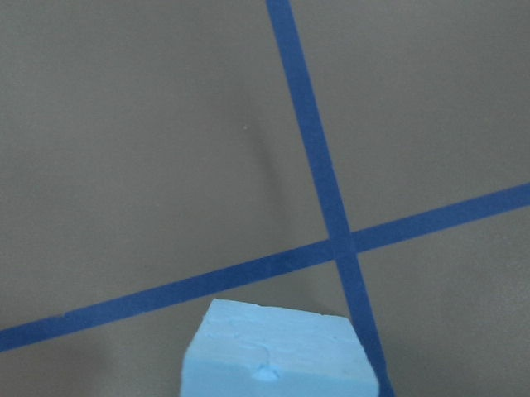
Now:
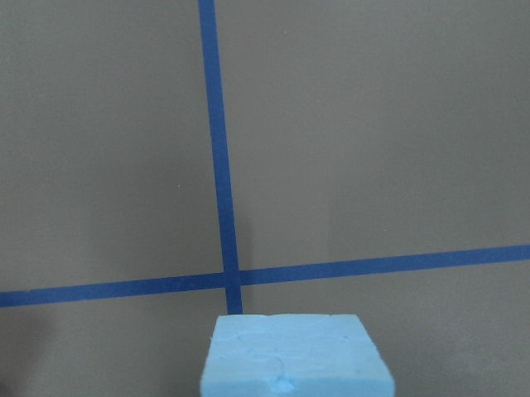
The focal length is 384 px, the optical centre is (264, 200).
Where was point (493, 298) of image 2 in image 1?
out of view
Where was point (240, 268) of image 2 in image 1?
[352, 230]
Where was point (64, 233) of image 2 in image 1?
[96, 226]
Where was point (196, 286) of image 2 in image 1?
[294, 266]
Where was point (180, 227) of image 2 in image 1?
[258, 188]
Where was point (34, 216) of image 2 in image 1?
[51, 209]
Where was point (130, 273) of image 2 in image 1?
[199, 264]
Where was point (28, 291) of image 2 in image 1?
[63, 315]
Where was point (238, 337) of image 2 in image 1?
moved
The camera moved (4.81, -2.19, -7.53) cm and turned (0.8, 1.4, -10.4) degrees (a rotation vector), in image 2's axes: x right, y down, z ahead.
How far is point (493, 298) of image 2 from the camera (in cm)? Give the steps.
Same point in image 1: out of view, so can't triangulate
Depth ≈ 25.5 cm
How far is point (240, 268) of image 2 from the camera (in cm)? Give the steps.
Same point in image 1: (352, 230)
Lens distortion: small
With the camera's turn undone = (352, 230) rotated by (-0.8, -1.4, 10.4) degrees = (335, 250)
Parallax in x = 335 - 240 = 95 px
Pixels from centre = 335 - 264 = 71 px
Depth = (focal length × move right - pixels from centre × move ahead) / parallax = (384 × 4.81 - 71 × (-7.53)) / 95 = (1847.04 - (-534.63)) / 95 = 2381.67 / 95 = 25.1 cm
